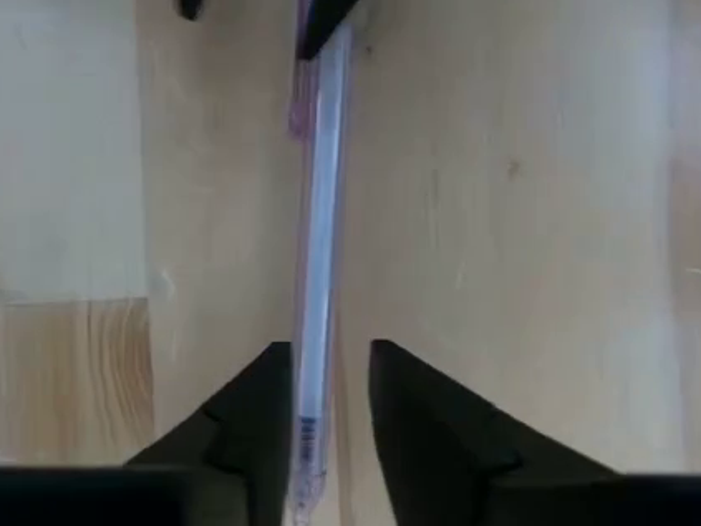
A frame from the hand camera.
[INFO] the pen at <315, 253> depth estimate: 4.6 inches.
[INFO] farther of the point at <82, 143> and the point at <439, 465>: The point at <82, 143>.
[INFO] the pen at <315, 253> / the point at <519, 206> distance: 2.0 inches.
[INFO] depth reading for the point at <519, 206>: 5.2 inches.
